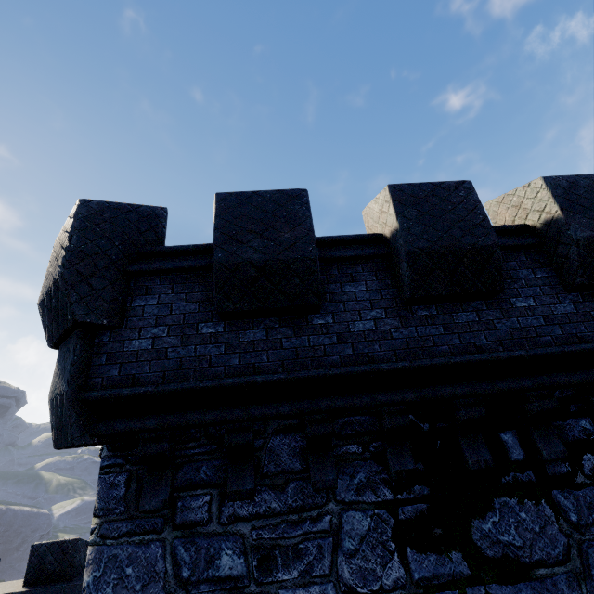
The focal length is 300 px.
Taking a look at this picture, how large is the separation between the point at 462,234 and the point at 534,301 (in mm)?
1500

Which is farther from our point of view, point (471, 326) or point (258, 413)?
point (471, 326)

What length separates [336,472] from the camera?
3781 mm

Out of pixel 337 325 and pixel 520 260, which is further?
pixel 520 260

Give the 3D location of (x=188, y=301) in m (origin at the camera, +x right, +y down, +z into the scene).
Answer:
(-1.51, 0.06, 4.14)

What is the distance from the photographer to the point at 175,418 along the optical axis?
359 cm

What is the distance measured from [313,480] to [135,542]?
2160mm

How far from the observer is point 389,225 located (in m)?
4.47

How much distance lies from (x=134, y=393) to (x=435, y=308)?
13.5 feet

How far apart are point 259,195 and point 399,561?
493 cm

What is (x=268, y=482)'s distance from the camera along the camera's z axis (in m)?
3.71

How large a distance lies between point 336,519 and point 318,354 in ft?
6.46

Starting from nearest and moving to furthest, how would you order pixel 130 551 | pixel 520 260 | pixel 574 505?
pixel 130 551
pixel 574 505
pixel 520 260

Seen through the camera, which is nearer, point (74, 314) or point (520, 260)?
point (74, 314)

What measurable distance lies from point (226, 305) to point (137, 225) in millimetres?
2148

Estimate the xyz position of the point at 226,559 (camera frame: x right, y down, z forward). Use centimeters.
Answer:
(-80, 300, 339)

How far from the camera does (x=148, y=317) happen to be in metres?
4.02

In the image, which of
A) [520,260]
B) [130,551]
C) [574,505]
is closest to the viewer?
[130,551]

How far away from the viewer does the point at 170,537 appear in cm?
345

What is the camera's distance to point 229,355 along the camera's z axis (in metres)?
3.85

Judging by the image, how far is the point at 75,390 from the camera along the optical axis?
11.6 ft

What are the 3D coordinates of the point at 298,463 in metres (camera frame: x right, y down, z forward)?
(0.02, 2.14, 3.81)

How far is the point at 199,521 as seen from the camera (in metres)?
3.53
